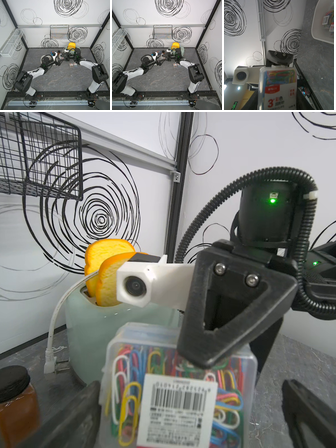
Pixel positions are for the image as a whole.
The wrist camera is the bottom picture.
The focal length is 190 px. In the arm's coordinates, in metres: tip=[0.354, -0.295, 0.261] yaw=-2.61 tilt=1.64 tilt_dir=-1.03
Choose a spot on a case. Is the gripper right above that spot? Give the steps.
Case: at (176, 391)
Going straight down, the gripper lands at: (193, 388)
Offset right in the image ≈ -0.009 m
Offset up in the image ≈ -0.012 m
Image right, in the arm's axes = (cos(yaw), sin(yaw)) = (cos(-2.61), sin(-2.61)) = (-0.862, -0.507)
Image up, in the arm's axes = (-sin(yaw), cos(yaw)) = (0.507, -0.862)
Move = offset right × image right + offset up × image up = -0.009 × (-0.862, -0.507) + (-0.012) × (0.507, -0.862) = (0.002, 0.015) m
New position = tip + move = (0.354, -0.295) + (0.002, 0.015) = (0.356, -0.280) m
Length of the move = √(0.002² + 0.015²) = 0.015 m
Lined up (within 0.02 m)? 0.015 < 0.02, so yes
